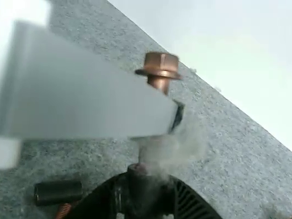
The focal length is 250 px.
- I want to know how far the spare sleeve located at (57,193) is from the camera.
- 195 mm
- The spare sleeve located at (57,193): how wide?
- 18 mm
